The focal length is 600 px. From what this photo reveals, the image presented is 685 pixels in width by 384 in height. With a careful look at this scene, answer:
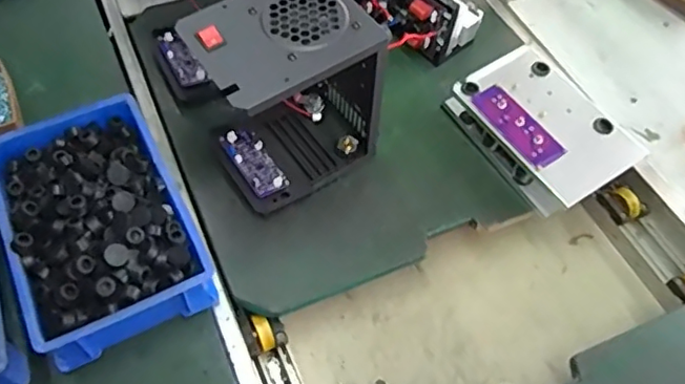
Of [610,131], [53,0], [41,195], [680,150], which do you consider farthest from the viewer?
[53,0]

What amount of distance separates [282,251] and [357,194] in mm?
128

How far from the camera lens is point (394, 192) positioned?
2.665 ft

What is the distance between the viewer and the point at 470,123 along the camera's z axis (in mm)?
895

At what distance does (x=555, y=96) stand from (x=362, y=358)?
45.1 centimetres

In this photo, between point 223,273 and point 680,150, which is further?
point 680,150

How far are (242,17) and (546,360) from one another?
588 mm

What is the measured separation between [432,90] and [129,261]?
1.725 ft

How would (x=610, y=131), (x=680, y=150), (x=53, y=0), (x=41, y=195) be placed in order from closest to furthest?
(x=41, y=195), (x=610, y=131), (x=680, y=150), (x=53, y=0)

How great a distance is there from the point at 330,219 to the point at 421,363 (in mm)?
225

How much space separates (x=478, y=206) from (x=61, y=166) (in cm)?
54.3

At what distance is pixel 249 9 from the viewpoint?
65.4 cm

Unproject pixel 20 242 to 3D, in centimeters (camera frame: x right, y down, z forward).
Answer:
(-36.3, 5.8, 65.3)

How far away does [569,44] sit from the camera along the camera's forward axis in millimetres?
1033

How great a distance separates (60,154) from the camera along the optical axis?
73.4cm

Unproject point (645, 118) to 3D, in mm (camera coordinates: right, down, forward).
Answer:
(464, -114, 948)

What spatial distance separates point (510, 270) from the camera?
0.880 meters

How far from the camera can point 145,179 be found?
722 mm

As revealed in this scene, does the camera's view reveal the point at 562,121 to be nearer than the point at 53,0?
Yes

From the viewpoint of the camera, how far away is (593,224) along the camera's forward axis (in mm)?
915

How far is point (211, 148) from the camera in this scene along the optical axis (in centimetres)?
83.0

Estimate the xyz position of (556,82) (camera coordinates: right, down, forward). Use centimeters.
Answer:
(30.4, -15.7, 87.2)

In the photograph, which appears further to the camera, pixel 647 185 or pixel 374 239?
pixel 647 185
